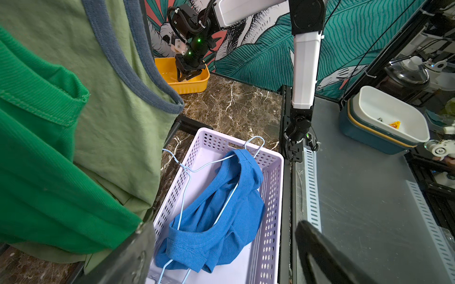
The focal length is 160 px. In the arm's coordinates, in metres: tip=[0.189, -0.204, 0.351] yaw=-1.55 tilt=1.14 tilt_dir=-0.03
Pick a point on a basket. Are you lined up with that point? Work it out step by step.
Basket: pixel (253, 268)
Spot straight below the gripper: (208, 258)
Offset right in the picture ~ 0.106 m
Offset up in the picture ~ -0.015 m
Picture right, in the arm's axes = (cos(yaw), sin(yaw)) = (cos(-1.55), sin(-1.55)) = (0.021, -1.000)
Picture up, in the arm's axes = (-sin(yaw), cos(yaw)) = (1.000, 0.021)
Move = offset right * picture right + offset up * picture up = 0.106 * (0.021, -1.000) + (-0.015) * (1.000, 0.021) = (-0.013, -0.106) m
New position = tip + move = (0.189, -0.204) + (-0.013, -0.106) = (0.176, -0.310) m
Length of the move = sqrt((-0.013)**2 + (-0.106)**2) = 0.107 m
Lined up (within 0.02 m)? 0.107 >= 0.02, so no
